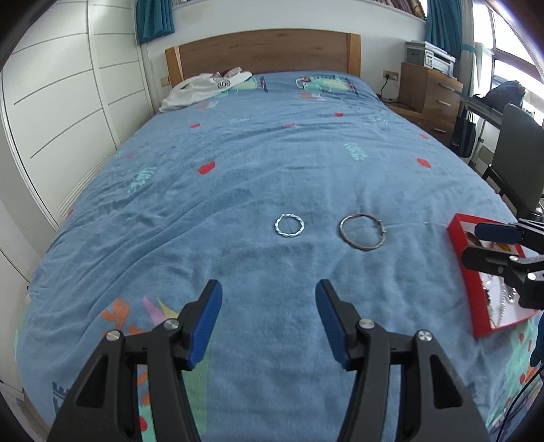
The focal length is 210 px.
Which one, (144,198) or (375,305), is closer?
(375,305)

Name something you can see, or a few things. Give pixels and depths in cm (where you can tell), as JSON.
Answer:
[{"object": "wooden dresser", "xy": [428, 92]}, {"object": "bed", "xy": [272, 143], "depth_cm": 48.8}, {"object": "white garment", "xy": [204, 87], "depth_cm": 103.4}, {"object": "small twisted silver bracelet", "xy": [289, 225]}, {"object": "larger thin metal bangle", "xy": [362, 232]}, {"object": "dark chair", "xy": [520, 153]}]

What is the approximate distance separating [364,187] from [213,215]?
26.7 centimetres

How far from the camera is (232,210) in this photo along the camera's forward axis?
325mm

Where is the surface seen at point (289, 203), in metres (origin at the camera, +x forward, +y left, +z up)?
(0.325, -0.031, 0.040)

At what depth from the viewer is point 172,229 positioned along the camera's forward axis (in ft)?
0.997

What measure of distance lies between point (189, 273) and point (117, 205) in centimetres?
29.2

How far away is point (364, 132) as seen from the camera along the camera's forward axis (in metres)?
0.551

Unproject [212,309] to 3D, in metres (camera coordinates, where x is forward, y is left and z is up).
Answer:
(0.097, 0.029, -0.040)

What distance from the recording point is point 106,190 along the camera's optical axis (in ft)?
1.447

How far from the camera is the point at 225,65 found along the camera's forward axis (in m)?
1.229

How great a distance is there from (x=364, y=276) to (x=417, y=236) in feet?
0.396

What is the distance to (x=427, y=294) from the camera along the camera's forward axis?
0.651 ft

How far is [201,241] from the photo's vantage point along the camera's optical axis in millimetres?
285

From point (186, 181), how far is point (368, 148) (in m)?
0.442

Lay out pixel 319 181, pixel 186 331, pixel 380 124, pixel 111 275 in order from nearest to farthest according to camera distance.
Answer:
pixel 186 331 < pixel 111 275 < pixel 319 181 < pixel 380 124

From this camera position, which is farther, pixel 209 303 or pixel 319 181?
pixel 319 181

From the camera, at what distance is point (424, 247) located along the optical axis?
0.245 meters
